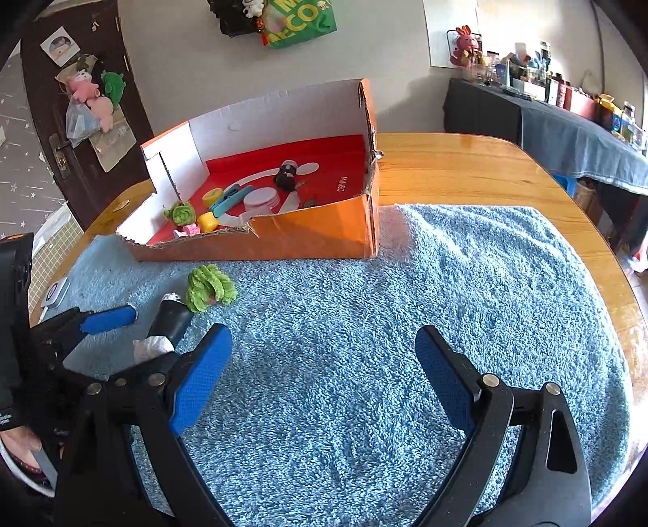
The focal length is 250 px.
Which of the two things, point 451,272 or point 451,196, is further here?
point 451,196

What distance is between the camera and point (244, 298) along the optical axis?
178 millimetres

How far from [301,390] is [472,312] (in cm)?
11.2

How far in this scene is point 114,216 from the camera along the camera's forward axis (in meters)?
0.414

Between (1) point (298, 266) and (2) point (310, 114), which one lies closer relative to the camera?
(1) point (298, 266)

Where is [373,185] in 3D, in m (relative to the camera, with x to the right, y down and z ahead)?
(0.034, -0.048, 0.158)

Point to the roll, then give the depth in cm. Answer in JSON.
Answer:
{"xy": [170, 324], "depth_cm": 15.0}

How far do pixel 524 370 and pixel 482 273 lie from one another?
0.249 feet

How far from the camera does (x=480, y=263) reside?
15.6 centimetres

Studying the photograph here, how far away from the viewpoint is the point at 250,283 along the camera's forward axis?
184 mm

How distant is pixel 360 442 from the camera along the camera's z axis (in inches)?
3.80

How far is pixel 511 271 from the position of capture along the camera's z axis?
0.146 meters

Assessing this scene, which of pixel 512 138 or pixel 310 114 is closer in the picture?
pixel 310 114

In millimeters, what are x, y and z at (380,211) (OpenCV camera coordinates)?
(52, -43, 217)

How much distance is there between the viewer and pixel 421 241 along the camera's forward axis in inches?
7.02

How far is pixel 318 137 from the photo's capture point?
311mm

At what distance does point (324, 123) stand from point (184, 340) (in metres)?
0.295

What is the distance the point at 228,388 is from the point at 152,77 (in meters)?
1.782
